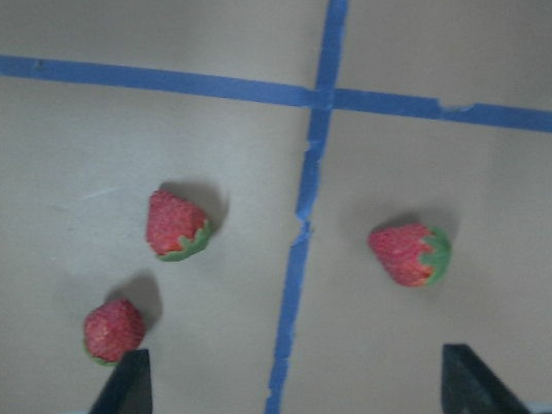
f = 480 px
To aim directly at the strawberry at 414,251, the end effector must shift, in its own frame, up.
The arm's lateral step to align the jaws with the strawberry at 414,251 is 2.3 inches right.
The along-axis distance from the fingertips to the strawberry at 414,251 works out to 2.5 inches.
